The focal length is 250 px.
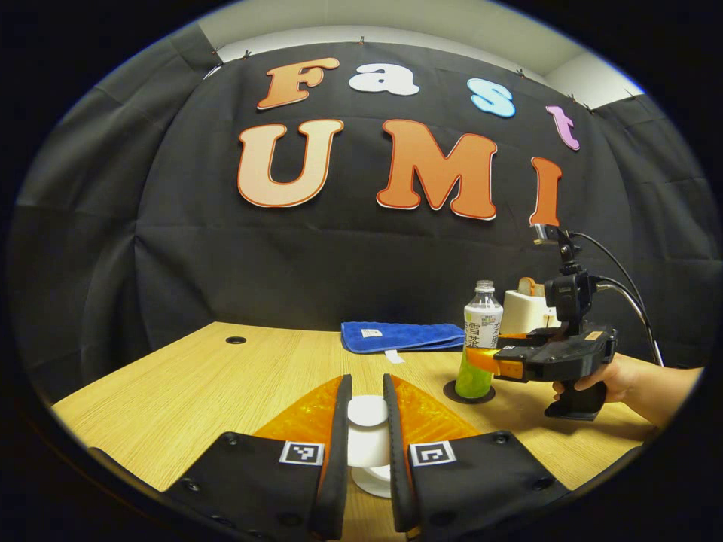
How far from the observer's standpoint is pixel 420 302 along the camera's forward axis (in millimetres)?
703

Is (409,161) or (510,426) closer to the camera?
(510,426)

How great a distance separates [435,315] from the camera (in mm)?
710

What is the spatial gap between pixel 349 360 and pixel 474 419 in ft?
1.044

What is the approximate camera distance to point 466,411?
0.287 meters

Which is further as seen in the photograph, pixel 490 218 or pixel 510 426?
pixel 490 218

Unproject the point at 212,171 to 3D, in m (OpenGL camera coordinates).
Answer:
(-0.469, 0.361, -0.595)

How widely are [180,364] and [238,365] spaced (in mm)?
132

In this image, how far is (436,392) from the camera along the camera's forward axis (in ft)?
1.187

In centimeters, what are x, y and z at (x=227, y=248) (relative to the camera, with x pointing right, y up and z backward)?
(-39.9, 8.0, -63.9)

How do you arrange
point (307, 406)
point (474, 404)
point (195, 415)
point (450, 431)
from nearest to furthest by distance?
point (450, 431) < point (307, 406) < point (195, 415) < point (474, 404)

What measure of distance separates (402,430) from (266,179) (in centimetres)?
73.6

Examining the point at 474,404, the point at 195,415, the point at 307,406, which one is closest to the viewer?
the point at 307,406

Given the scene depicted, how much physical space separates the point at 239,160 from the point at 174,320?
612 mm

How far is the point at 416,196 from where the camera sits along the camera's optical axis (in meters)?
0.653

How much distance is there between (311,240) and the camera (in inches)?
26.30

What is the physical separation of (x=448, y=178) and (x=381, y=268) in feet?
1.207

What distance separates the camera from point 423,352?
570 millimetres

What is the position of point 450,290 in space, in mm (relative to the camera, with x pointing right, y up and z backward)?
(272, -68, -697)

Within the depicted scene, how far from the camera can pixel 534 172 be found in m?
0.607

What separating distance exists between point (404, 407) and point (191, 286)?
76.1 cm

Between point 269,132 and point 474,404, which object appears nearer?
point 474,404

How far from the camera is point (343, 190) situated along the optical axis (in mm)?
654
